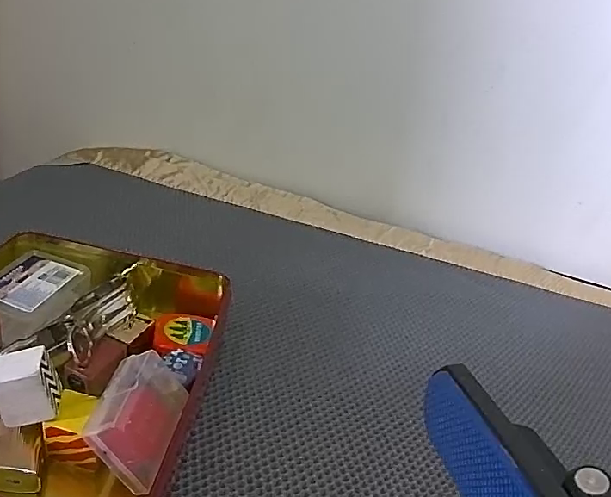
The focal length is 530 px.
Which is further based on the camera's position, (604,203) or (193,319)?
(604,203)

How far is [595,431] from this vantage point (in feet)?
1.147

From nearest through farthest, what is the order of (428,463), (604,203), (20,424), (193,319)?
(20,424) < (428,463) < (193,319) < (604,203)

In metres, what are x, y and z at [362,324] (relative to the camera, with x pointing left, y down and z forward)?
(-0.049, 0.063, 0.446)

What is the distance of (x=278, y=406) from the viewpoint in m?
0.340

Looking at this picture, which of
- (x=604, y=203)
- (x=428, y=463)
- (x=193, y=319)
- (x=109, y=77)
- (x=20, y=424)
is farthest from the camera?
(x=109, y=77)

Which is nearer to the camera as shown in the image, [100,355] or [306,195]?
[100,355]

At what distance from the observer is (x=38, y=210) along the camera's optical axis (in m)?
0.537

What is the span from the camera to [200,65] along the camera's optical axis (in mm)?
649

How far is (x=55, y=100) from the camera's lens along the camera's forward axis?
738mm

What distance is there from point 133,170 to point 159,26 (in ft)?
0.650

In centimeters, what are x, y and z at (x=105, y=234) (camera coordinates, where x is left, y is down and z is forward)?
(20.1, -1.3, 51.3)

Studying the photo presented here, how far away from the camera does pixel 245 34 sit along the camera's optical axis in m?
0.618

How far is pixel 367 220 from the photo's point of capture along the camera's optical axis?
656mm

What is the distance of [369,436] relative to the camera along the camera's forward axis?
0.327 m

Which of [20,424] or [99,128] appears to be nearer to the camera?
[20,424]

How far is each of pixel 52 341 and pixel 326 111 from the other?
429mm

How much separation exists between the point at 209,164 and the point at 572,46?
1.592ft

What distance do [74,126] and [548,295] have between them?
691 mm

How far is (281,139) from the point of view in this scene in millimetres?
657

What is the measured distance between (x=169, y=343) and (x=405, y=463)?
17.9cm

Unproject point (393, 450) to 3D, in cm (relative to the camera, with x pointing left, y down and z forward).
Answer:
(-5.9, 12.6, 31.7)

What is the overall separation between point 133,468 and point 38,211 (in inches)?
15.35
